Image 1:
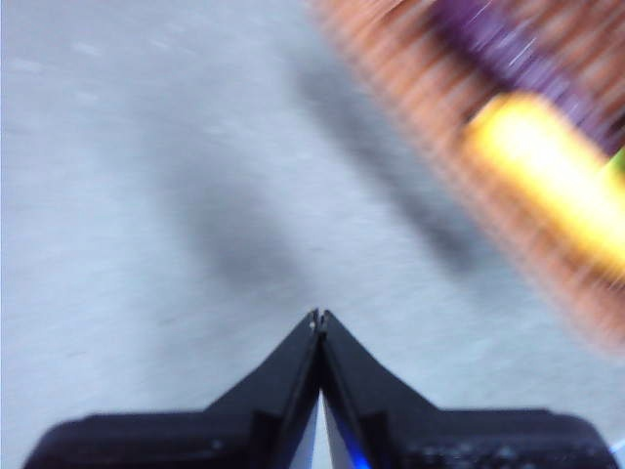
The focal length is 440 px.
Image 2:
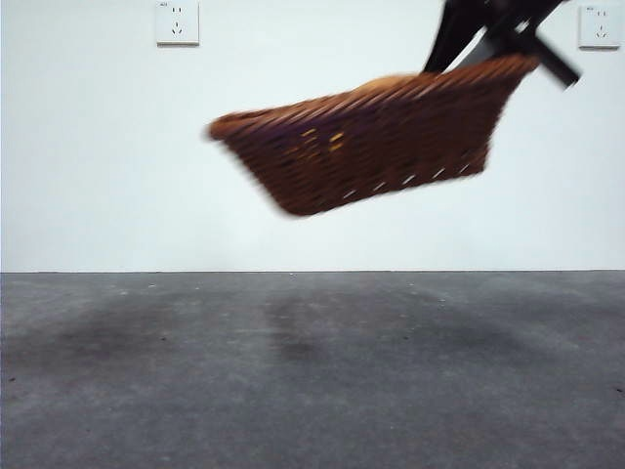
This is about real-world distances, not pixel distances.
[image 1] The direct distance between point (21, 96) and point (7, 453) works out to 36cm.
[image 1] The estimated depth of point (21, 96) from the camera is 48cm.
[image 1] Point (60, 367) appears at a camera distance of 36cm.
